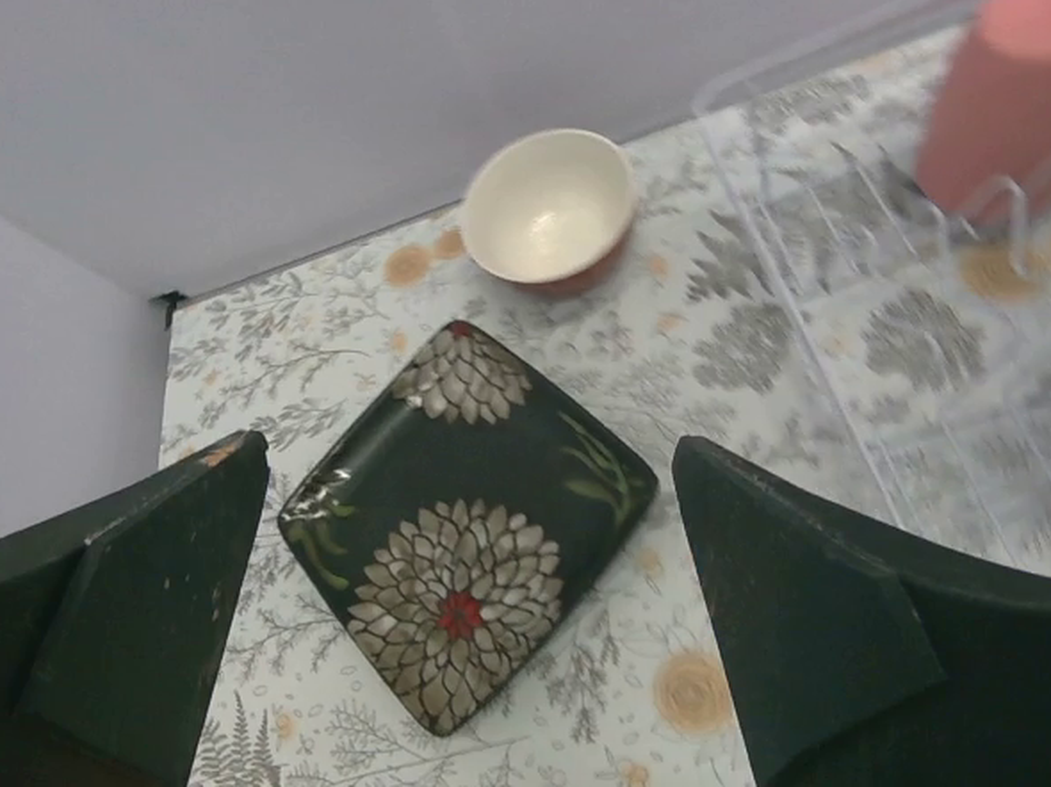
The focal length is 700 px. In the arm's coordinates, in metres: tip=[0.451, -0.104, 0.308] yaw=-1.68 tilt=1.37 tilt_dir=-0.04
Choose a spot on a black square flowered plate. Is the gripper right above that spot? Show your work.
Black square flowered plate: pixel (476, 501)
Spot straight below the gripper: (636, 623)
Offset right in the image ~ -0.092 m
Offset up in the image ~ 0.076 m
Image right, in the arm's axes = (cos(yaw), sin(yaw)) = (cos(-1.68), sin(-1.68)) = (-0.109, -0.994)
Image up, in the arm's axes = (-sin(yaw), cos(yaw)) = (0.994, -0.109)
Move = offset right * image right + offset up * image up = -0.092 * (-0.109, -0.994) + 0.076 * (0.994, -0.109) = (0.086, 0.083) m
New position = tip + move = (0.451, -0.104) + (0.086, 0.083) = (0.537, -0.021) m
Distance to move = sqrt(0.086**2 + 0.083**2) = 0.120 m
Lined up (within 0.02 m)? 0.120 >= 0.02, so no
